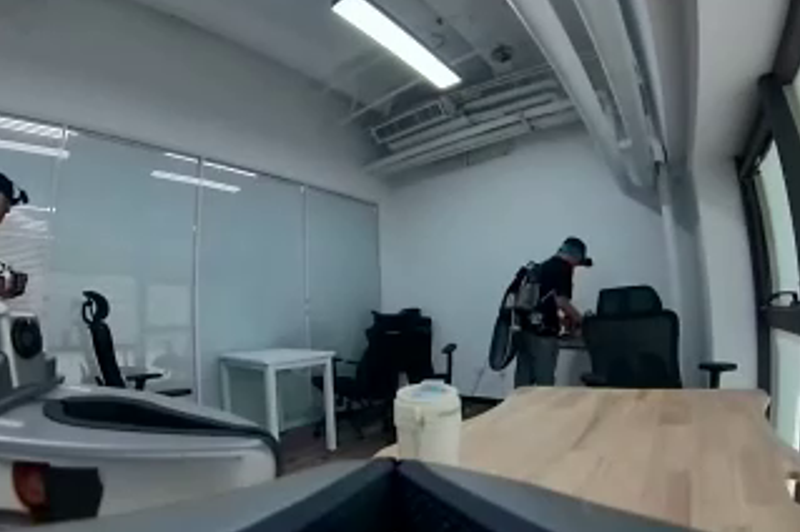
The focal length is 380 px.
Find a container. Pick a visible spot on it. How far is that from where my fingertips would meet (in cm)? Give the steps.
Where the fingertips would meet: at (377, 454), depth: about 10.7 cm
Container: at (427, 420), depth: about 44.7 cm
Ahead = object depth - fingertip depth = 44.7 - 10.7 = 34.0 cm
Right of the fingertips: about 4.0 cm
Down from the fingertips: about 12.4 cm
Straight-line distance = sqrt(ahead^2 + right^2 + down^2) = sqrt(34.0^2 + 4.0^2 + 12.4^2) = 36.4 cm
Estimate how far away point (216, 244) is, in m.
2.959
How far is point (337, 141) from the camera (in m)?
4.065
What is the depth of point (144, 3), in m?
2.267
